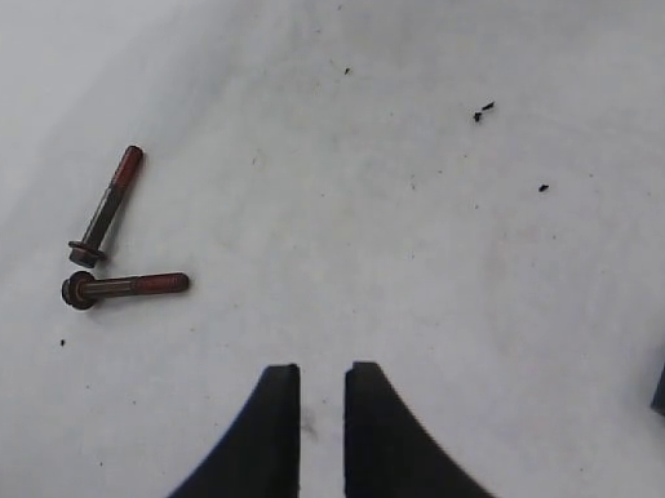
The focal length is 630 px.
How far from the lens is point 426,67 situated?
0.282 m

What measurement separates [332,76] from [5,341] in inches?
9.32

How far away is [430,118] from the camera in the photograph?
27.1 centimetres

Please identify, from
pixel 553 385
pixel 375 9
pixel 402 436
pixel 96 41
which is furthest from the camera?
pixel 96 41

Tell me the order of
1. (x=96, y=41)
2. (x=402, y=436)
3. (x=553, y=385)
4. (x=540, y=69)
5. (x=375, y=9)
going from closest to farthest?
(x=402, y=436) < (x=553, y=385) < (x=540, y=69) < (x=375, y=9) < (x=96, y=41)

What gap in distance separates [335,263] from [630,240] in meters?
0.113

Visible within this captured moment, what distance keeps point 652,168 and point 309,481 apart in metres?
0.166

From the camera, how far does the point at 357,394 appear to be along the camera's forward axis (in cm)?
10.1

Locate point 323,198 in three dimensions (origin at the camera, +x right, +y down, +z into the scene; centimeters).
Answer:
(-0.4, -2.3, 28.4)

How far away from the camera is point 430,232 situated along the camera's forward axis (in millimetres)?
252

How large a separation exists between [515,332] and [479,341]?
0.51 inches

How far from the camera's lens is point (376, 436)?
3.50 inches

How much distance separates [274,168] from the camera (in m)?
0.306

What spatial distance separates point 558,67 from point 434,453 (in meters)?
0.206

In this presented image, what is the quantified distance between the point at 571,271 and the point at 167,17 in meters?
0.301

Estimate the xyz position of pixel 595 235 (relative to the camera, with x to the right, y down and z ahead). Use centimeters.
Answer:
(9.0, -0.5, 22.0)

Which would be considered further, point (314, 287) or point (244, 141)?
point (244, 141)

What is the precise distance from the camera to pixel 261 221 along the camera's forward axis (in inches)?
11.72

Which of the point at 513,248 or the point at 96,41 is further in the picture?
the point at 96,41

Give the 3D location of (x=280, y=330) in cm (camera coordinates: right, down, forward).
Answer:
(-2.2, 3.5, 27.0)

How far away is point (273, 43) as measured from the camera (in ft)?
1.110

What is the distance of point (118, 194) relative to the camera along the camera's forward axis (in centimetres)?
34.9

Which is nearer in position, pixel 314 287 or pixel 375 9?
pixel 314 287
